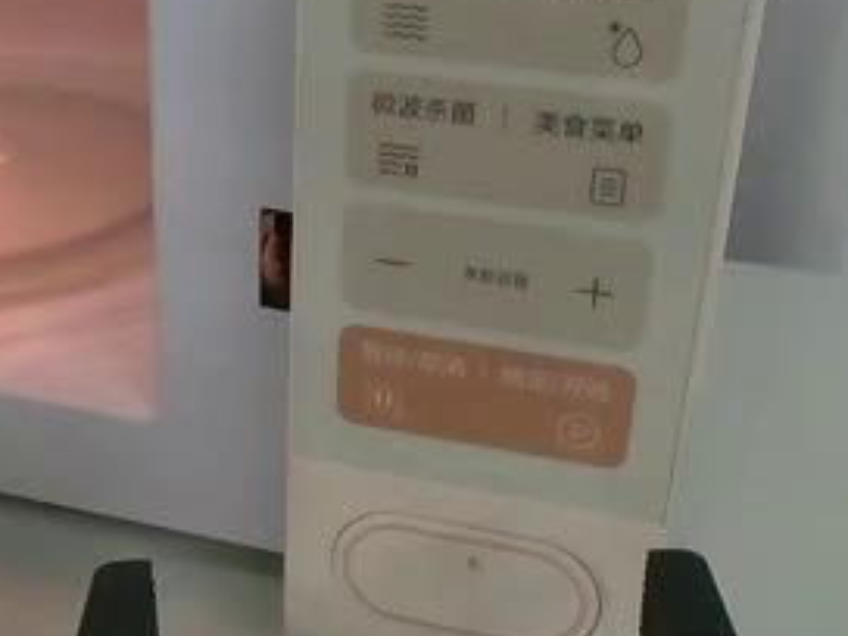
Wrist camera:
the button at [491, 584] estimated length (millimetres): 57
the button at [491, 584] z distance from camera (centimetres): 26
